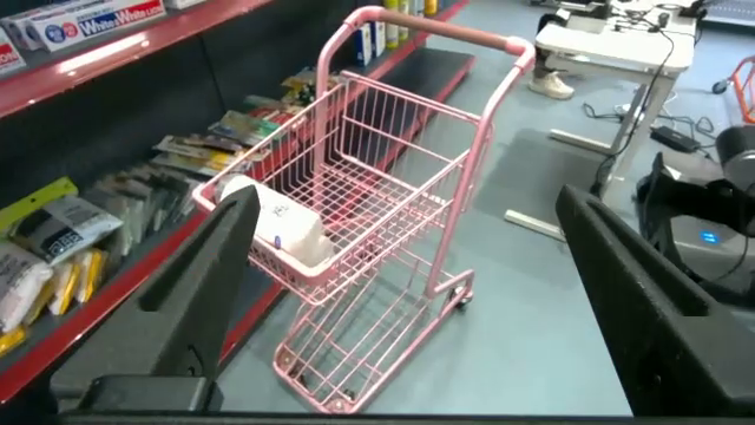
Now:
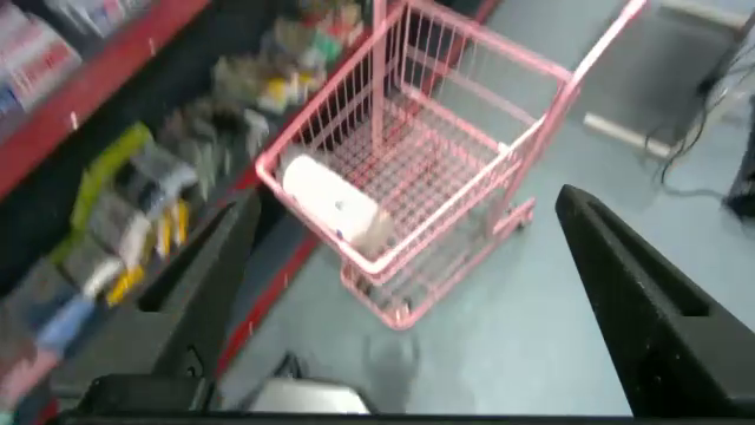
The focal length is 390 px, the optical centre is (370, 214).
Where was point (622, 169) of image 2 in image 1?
[545, 254]
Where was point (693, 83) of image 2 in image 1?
[587, 186]
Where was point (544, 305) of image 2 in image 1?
[494, 386]
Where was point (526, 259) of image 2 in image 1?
[470, 339]
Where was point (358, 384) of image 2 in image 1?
out of view
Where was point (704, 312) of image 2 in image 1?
on the gripper
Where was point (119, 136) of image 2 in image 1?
[38, 185]
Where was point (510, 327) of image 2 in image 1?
[462, 414]
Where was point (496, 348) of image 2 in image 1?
out of view
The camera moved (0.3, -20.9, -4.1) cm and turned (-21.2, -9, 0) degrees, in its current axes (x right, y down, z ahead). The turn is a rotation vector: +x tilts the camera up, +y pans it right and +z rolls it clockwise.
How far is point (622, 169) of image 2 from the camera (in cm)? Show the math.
In image 1: (545, 254)
Lens distortion: small
Without the rotation = (545, 254) rotated by (21.2, 9, 0) degrees = (633, 104)
Shift in y = 104 - 169 = -65 px
Pixels from centre = 104 - 214 = -110 px
Depth = (focal length * move down - pixels from centre * move ahead) / shift = (390 * (-20.9) - (-110) * (-4.1)) / (-65) = (-8151 - 451) / (-65) = -8602 / (-65) = 132.3 cm
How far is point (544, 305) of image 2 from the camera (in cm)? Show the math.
In image 1: (494, 386)
Lens distortion: small
Without the rotation = (494, 386) rotated by (21.2, 9, 0) degrees = (552, 237)
Shift in y = 237 - 305 = -68 px
Pixels from centre = 237 - 214 = 23 px
Depth = (focal length * move down - pixels from centre * move ahead) / shift = (390 * (-20.9) - 23 * (-4.1)) / (-68) = (-8151 - (-94.3)) / (-68) = -8056.7 / (-68) = 118.5 cm
